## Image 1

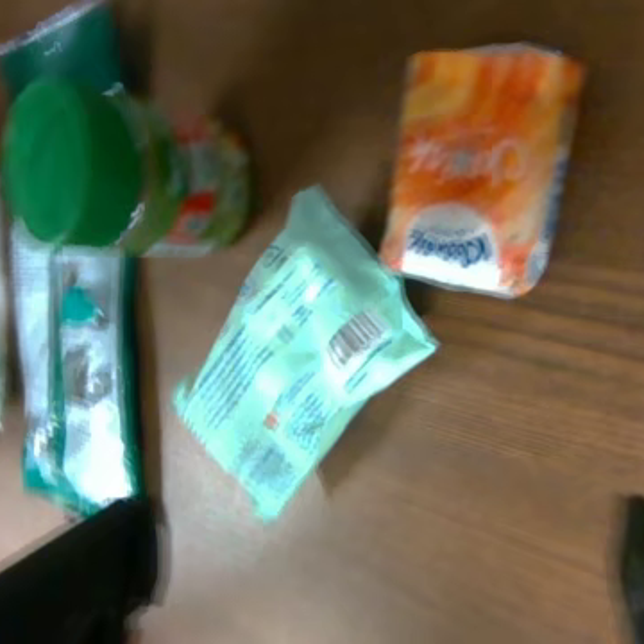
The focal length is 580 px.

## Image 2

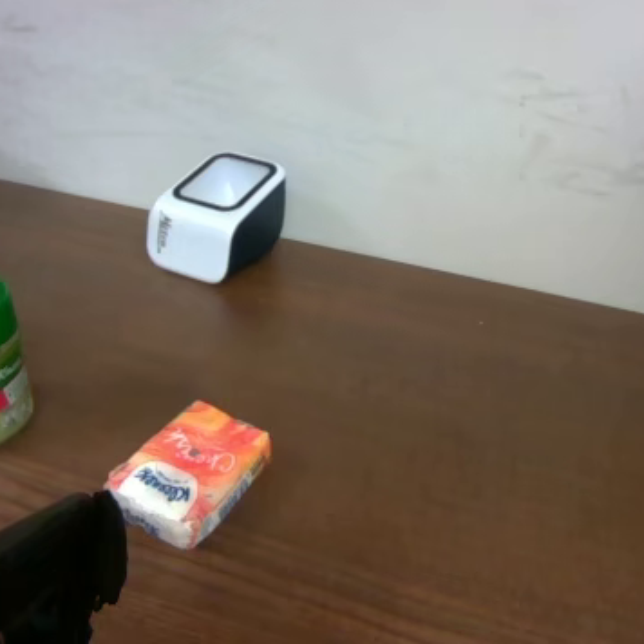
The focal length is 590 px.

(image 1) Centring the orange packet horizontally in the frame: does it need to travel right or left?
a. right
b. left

b

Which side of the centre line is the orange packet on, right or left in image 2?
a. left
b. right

a

